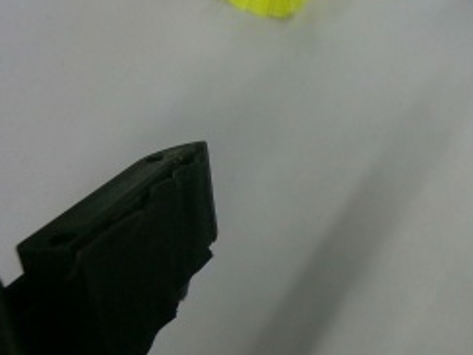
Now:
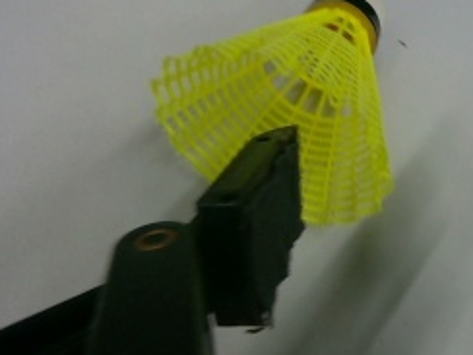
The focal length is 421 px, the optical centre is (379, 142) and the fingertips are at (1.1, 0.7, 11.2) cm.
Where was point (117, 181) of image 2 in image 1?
[167, 1]
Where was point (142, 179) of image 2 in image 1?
[181, 0]
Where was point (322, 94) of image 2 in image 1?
out of view
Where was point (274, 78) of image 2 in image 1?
out of view
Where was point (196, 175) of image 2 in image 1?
out of view
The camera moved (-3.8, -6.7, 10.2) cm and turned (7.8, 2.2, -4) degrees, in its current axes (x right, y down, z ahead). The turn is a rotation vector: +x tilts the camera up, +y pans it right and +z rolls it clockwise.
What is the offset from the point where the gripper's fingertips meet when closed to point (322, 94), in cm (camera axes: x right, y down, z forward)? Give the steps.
In image 1: out of view, so can't triangulate
Depth ≈ 14.2 cm
Right of the camera = (x - centre x) * depth / focal length = (322 - 379) * 14.2 / 421 = -1.9 cm
Down from the camera = (y - centre y) * depth / focal length = (94 - 142) * 14.2 / 421 = -1.6 cm
From the fingertips = (right, down, depth) - fingertips = (-1.9, -1.6, 14.2) - (1.1, 0.7, 11.2) = (-3.0, -2.3, 3.0) cm
If I closed now, would that point be between the fingertips? no
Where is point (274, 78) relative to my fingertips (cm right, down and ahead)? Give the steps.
In image 1: out of view, so can't triangulate
Depth ≈ 14.1 cm
Right of the camera = (x - centre x) * depth / focal length = (274 - 379) * 14.1 / 421 = -3.5 cm
Down from the camera = (y - centre y) * depth / focal length = (78 - 142) * 14.1 / 421 = -2.1 cm
From the fingertips = (right, down, depth) - fingertips = (-3.5, -2.1, 14.1) - (1.1, 0.7, 11.2) = (-4.6, -2.8, 2.9) cm
If I closed now, would that point be between the fingertips? no
